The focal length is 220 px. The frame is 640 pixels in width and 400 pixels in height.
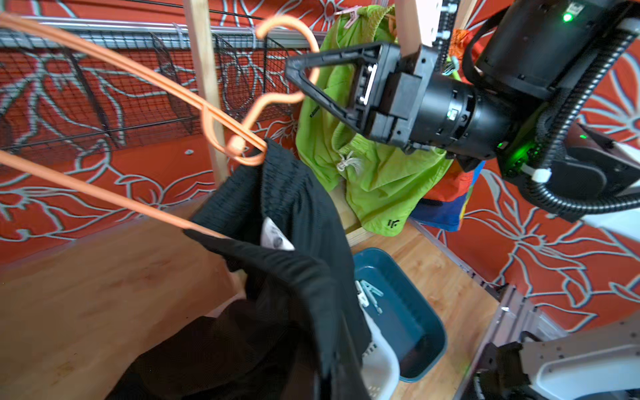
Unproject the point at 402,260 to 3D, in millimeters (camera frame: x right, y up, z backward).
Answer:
(226, -181, -643)

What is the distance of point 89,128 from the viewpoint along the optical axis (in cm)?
42.1

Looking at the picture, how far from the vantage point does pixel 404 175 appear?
1.513ft

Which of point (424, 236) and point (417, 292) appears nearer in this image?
point (417, 292)

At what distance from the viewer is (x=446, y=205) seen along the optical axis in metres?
0.527

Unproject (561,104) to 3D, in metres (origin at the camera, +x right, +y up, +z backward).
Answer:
(0.179, 0.062, -0.167)

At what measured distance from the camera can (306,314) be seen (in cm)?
7.6

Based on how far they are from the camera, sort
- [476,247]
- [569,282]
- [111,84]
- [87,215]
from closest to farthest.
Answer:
[111,84], [87,215], [569,282], [476,247]

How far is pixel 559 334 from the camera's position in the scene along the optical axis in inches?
23.25

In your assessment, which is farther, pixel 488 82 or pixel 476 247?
pixel 476 247

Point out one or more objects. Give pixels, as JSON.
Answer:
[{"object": "orange hanger", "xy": [237, 143]}]

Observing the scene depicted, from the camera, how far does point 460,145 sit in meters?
0.194

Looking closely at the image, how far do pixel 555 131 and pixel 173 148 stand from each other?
26.11 inches

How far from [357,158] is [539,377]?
1.587 feet

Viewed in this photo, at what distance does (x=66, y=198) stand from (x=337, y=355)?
2.197ft

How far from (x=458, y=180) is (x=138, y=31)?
642 millimetres

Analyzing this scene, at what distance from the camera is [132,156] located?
49.8cm

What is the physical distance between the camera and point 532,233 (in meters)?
0.581
